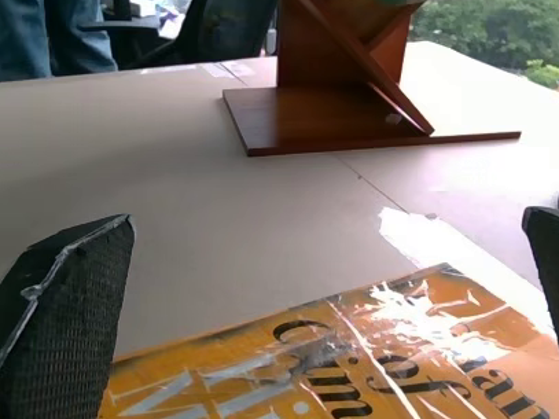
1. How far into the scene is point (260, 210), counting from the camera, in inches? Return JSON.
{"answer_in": 16.9}
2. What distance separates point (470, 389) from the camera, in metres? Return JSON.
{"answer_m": 0.269}
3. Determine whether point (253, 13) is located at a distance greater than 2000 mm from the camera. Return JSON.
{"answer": false}
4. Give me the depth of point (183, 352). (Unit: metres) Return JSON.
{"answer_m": 0.290}
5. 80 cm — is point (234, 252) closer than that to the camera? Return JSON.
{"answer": true}
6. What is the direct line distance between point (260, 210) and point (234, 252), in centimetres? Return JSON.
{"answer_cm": 5.8}
